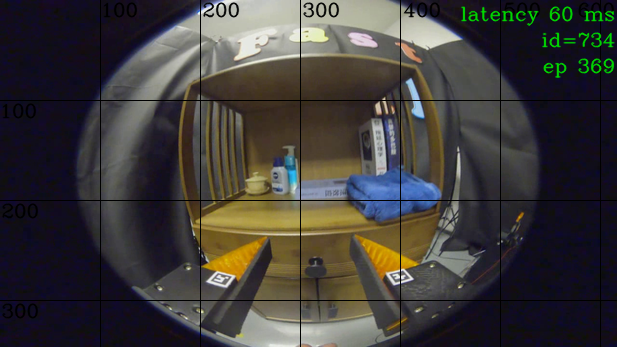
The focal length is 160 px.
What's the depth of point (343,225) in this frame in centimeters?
Approx. 26.8 cm.
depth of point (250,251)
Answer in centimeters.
Approx. 11.4 cm.
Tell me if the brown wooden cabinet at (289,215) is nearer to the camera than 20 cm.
Nope.
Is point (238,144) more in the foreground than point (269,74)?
Nope.
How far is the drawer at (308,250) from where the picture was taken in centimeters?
Approx. 26.2 cm.
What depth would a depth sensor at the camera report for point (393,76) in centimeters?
Approx. 28.8 cm.
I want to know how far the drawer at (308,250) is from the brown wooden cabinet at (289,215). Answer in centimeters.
Approx. 10.1 cm.
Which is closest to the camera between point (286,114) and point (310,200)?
Point (310,200).
